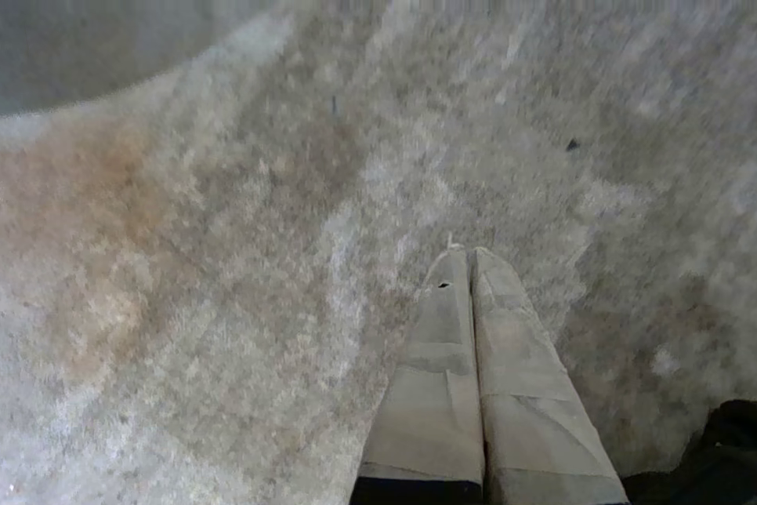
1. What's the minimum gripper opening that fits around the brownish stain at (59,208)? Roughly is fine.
20cm
